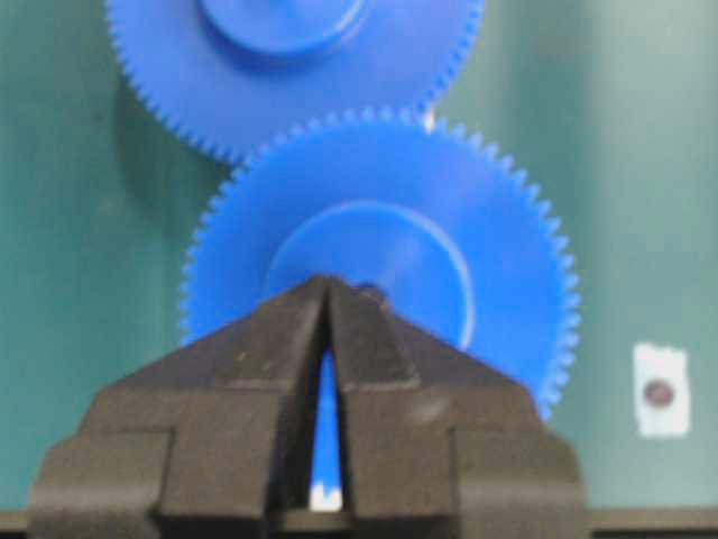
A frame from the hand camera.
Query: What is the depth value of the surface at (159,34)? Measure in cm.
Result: about 18.0 cm
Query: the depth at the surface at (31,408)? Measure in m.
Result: about 0.250 m
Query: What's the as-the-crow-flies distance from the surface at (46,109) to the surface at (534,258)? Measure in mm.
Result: about 196 mm
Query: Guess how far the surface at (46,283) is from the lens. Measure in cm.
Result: about 25.6 cm
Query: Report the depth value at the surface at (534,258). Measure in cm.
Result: about 14.8 cm
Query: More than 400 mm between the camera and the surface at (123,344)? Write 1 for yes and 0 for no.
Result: 0
